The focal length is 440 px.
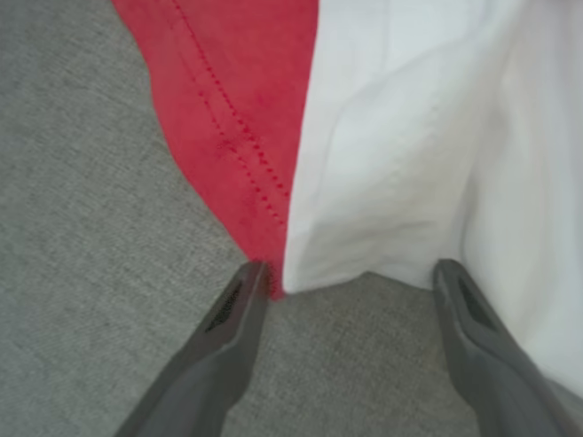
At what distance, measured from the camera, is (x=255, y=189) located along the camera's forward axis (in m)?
0.103

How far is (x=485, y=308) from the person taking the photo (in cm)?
7.8

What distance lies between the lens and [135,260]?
0.113m

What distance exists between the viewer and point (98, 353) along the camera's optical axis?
110 mm

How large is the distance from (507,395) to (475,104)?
4.9 centimetres

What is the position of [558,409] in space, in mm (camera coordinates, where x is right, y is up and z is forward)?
(41, -29, 60)

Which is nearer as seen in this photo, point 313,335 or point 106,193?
point 313,335

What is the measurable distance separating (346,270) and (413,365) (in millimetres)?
26

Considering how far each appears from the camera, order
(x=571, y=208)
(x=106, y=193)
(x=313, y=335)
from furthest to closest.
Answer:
(x=106, y=193), (x=313, y=335), (x=571, y=208)

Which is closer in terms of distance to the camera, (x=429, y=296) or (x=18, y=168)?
(x=429, y=296)

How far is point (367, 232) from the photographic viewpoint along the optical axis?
0.268 feet

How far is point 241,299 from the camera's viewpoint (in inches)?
3.68

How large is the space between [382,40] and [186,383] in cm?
7.1

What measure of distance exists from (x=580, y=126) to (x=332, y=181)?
0.155 ft

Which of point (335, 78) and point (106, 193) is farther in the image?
point (106, 193)

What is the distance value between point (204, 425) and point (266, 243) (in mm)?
41

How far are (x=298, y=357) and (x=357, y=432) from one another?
0.80 inches

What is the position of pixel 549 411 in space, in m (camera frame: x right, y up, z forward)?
(0.039, -0.029, 0.060)

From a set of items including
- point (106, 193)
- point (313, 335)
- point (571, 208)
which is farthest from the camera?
point (106, 193)

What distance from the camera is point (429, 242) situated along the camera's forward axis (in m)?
0.086

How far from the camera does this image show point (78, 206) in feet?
0.393

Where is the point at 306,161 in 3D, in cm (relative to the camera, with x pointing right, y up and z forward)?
(0.3, 1.1, 8.4)

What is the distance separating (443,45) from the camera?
0.244ft
